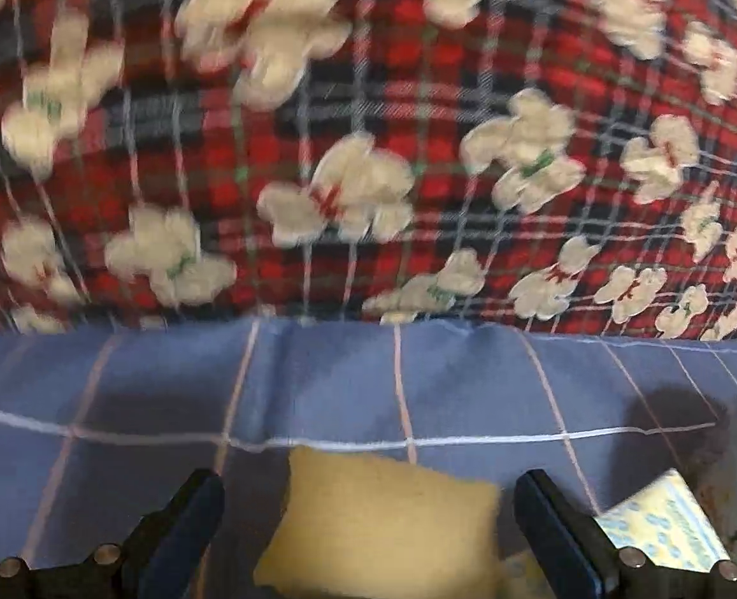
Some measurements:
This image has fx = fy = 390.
Q: How far away from the viewer does the blurred yellow cushion at pixel x=381, y=530 sit, in mm?
A: 90 mm
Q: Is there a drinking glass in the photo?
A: No, there is no drinking glass in view.
Q: Depth reading at the spot at pixel x=80, y=283, in mm?
A: 194 mm
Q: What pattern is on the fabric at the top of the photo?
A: Red and dark plaid with cream bear shapes
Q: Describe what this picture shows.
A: A gripper's two dark fingers are near a tan, pillow-shaped object on blue cloth with thin lines, with a red and dark plaid fabric covered in cream bear shapes behind it and a light patterned item at the lower right.
